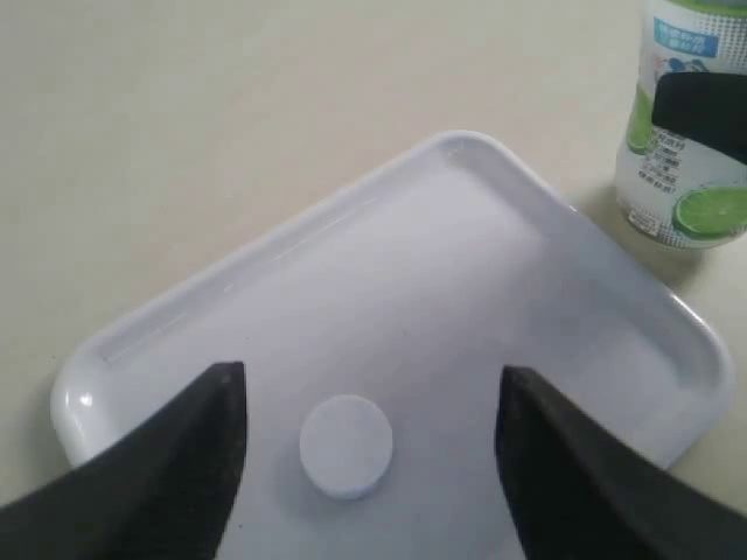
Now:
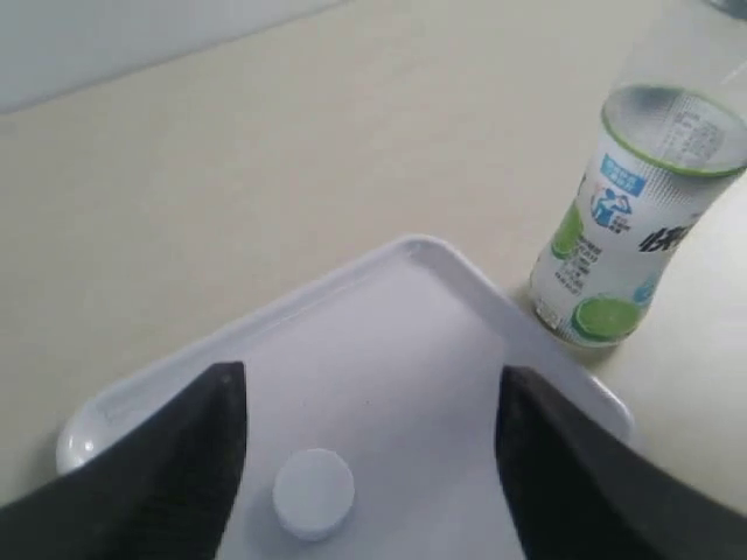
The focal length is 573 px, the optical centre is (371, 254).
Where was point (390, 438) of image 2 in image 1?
[432, 378]
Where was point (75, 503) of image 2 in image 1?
on the gripper
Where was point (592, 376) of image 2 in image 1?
[677, 299]
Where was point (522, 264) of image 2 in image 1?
[588, 160]
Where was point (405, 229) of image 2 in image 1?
[443, 122]
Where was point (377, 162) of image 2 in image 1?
[407, 39]
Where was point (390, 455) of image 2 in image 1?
[432, 399]
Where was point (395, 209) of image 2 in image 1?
[430, 98]
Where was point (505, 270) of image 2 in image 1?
[568, 168]
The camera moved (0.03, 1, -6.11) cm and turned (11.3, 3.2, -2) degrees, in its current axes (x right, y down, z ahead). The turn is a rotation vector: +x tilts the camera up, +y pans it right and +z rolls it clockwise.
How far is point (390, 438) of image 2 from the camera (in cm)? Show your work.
Match in image 1: (432, 378)
Lens distortion: small
Corrected for the turn = (432, 378) rotated by (-11.3, -3.2, 2) degrees = (396, 504)
Parallax in y = 504 - 438 = 66 px
Pixels from centre = 504 - 254 = 250 px
Depth = (focal length · move down - pixels from centre · move ahead) / parallax = (573 · 1 - 250 · (-6.11)) / 66 = (573 - (-1527.5)) / 66 = 2100.5 / 66 = 31.8 cm
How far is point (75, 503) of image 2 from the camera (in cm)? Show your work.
Match in image 1: it moves with the camera, so can't triangulate
Estimated depth ≈ 6.8 cm
